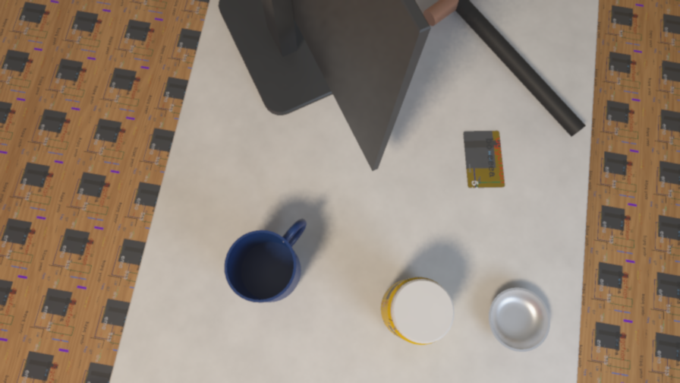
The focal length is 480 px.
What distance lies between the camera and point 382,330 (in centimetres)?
64.3

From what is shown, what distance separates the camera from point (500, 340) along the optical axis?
0.62 metres

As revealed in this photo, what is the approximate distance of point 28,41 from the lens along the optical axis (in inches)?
68.48

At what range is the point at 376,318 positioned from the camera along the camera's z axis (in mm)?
646

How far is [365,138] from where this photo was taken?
0.56 meters

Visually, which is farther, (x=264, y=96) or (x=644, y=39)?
(x=644, y=39)

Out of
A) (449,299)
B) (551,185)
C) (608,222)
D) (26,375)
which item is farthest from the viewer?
(608,222)

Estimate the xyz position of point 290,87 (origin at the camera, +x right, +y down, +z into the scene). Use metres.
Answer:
(-0.073, -0.152, 0.706)

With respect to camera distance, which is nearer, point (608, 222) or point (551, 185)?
point (551, 185)

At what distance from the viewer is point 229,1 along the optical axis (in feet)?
2.41

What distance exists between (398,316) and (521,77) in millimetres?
403

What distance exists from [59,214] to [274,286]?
1.28 metres

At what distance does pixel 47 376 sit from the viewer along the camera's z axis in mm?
1492

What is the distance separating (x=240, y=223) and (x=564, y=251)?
45.3 centimetres

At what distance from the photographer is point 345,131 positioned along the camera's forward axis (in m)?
0.70

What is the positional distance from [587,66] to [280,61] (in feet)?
1.53

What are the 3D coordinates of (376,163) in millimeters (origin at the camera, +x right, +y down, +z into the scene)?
(43, -34, 567)
